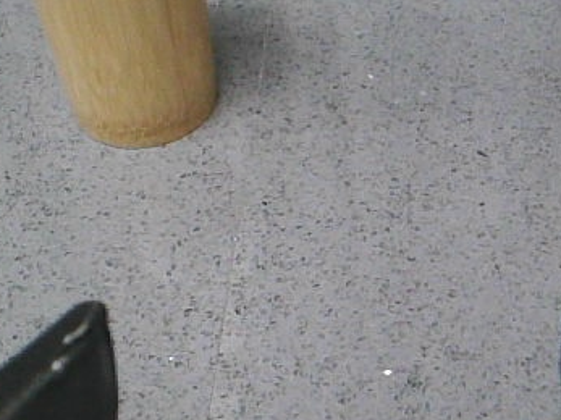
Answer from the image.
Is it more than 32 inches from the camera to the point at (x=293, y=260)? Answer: no
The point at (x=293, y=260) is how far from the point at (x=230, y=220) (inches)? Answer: approximately 1.5 inches
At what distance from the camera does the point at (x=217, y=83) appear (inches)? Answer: approximately 17.0 inches
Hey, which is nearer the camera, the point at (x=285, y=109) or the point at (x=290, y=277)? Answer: the point at (x=290, y=277)
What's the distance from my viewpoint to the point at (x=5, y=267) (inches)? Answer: approximately 14.8 inches
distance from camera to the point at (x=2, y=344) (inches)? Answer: approximately 13.9 inches
